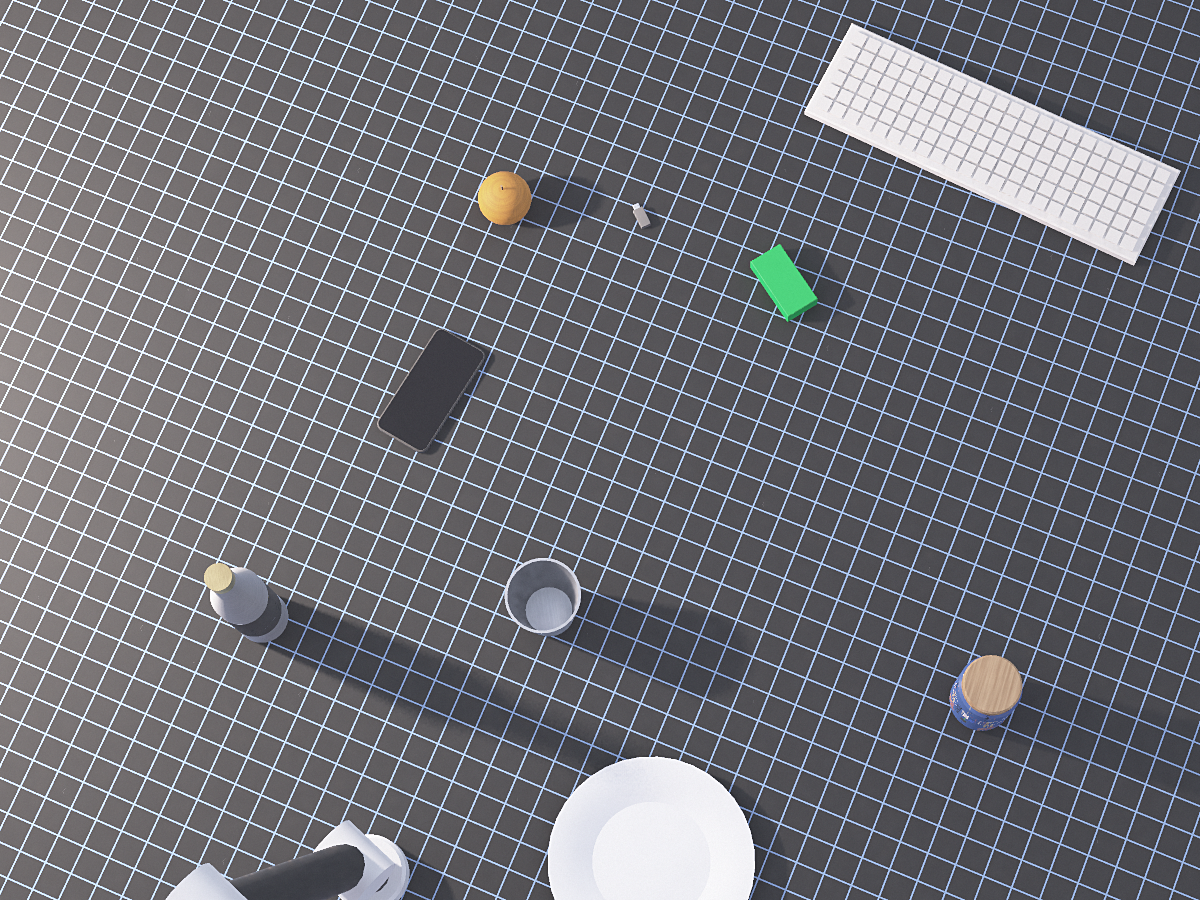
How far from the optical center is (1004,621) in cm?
247.8

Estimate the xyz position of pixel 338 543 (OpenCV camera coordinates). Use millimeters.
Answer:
(-306, 109, 2545)

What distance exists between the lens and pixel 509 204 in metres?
2.58

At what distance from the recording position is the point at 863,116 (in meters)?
2.63

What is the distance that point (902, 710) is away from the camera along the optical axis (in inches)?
96.78

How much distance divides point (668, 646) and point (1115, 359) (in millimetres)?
624

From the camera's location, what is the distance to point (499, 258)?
2.63 meters

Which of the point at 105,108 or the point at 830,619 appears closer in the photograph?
the point at 830,619

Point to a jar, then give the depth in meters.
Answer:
(986,692), 2.337 meters

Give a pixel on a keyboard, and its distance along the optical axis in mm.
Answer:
(993, 143), 2611 mm

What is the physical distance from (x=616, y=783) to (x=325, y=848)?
14.17 inches

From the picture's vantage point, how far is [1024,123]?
2615 millimetres

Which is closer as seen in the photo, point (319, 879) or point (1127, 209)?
point (319, 879)

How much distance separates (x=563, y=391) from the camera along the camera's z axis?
257.8cm

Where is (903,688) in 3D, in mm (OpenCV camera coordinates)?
(344, 270, 2465)

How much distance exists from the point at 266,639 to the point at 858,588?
26.89 inches

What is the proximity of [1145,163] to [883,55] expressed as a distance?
33.9cm

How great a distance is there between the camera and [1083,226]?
8.455 feet
